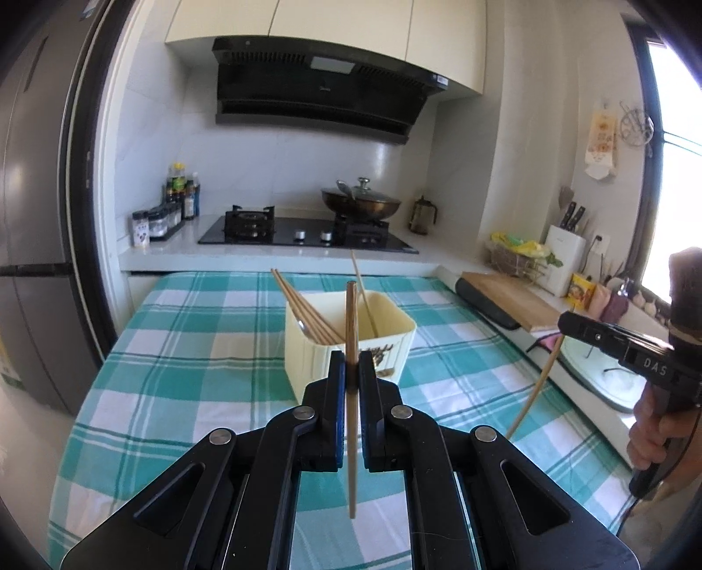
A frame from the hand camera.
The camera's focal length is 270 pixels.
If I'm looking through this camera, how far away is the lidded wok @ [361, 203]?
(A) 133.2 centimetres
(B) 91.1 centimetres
B
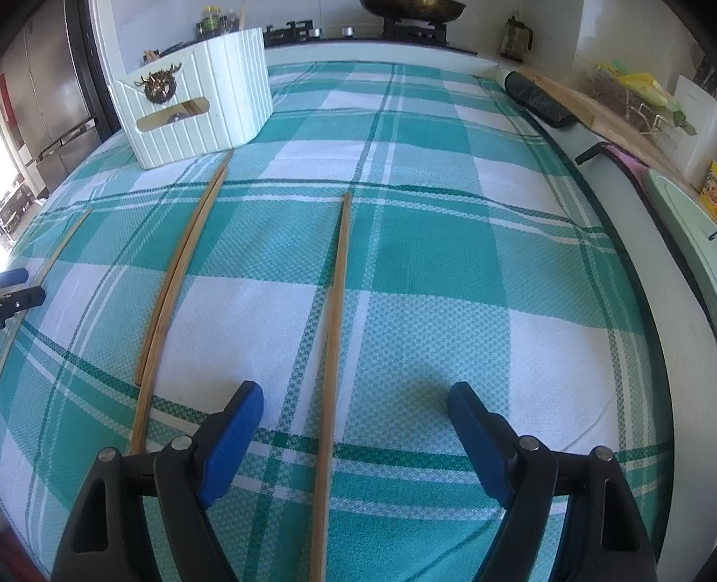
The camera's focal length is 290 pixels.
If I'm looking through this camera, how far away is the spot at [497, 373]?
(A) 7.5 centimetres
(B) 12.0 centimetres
B
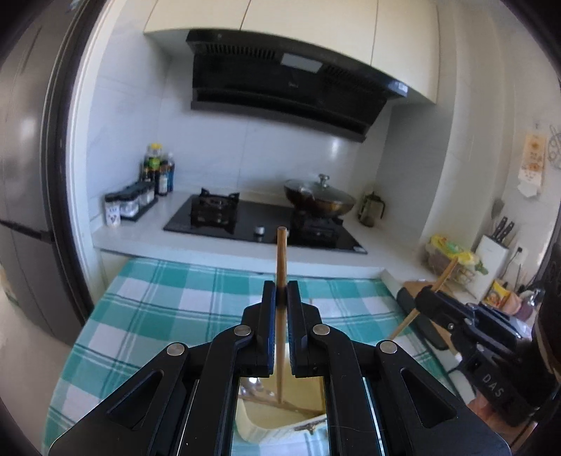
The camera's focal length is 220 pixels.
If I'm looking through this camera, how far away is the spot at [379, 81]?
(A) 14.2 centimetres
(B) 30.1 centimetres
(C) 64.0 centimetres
C
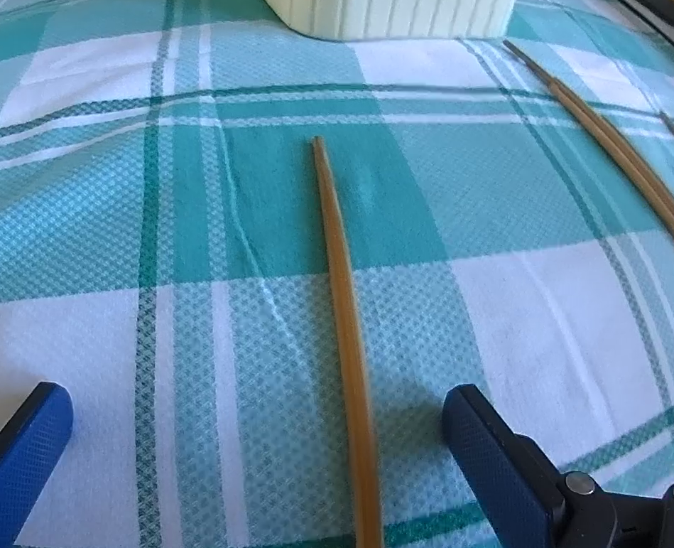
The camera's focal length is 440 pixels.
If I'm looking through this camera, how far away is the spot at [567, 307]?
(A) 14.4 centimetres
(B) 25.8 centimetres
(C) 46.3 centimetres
A
